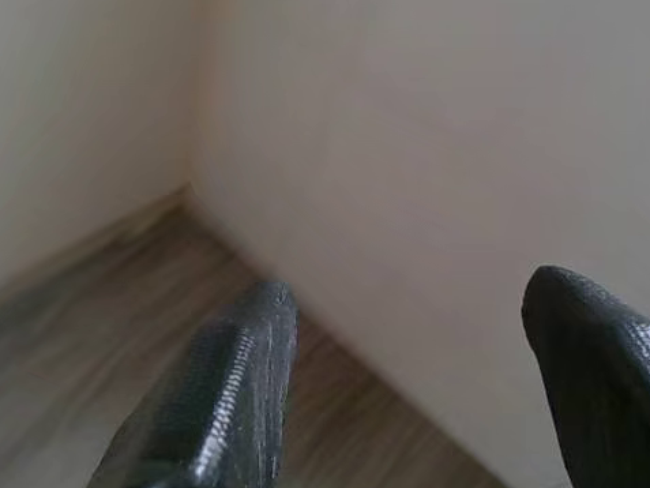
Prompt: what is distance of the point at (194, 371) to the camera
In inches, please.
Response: 2.7

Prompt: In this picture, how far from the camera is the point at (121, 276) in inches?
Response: 36.6

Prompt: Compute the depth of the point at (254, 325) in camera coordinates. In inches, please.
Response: 3.0

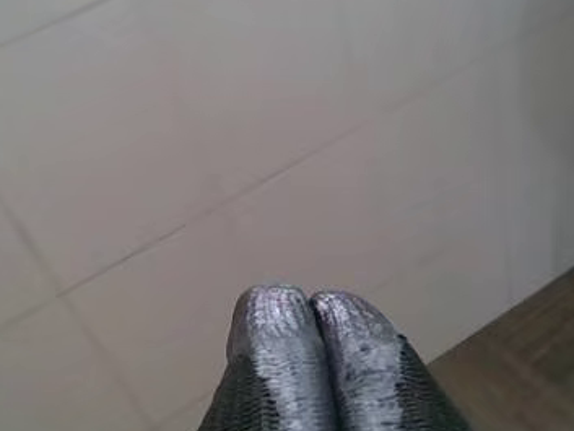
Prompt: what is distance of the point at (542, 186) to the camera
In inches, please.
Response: 38.3

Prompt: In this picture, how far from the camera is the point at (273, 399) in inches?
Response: 2.5

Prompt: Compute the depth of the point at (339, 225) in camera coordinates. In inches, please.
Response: 32.7

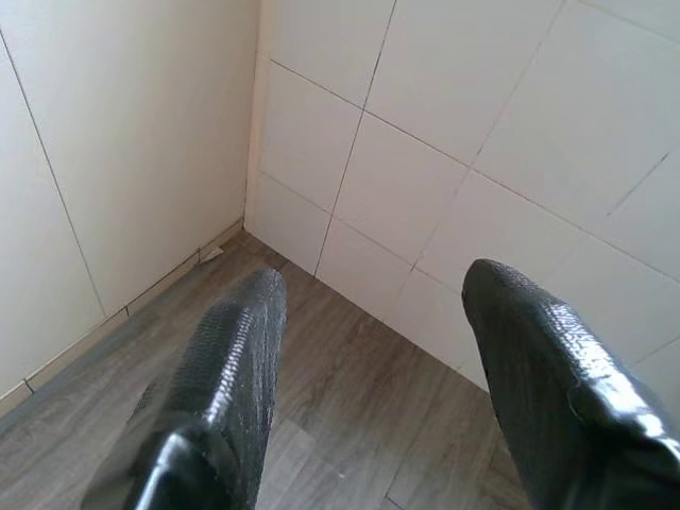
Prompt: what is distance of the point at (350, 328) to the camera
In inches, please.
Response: 38.4

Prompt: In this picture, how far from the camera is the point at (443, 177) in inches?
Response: 27.4

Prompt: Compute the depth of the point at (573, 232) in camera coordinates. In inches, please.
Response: 24.6

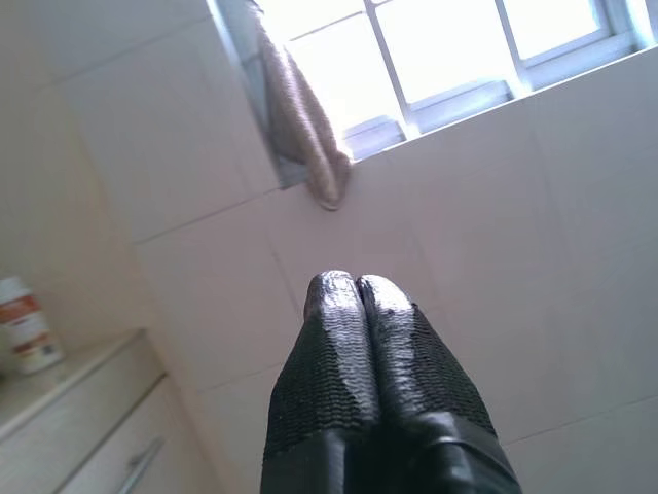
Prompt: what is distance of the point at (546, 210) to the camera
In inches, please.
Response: 22.8

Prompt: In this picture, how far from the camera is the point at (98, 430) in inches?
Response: 17.5

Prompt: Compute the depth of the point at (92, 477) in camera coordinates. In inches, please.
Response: 16.4

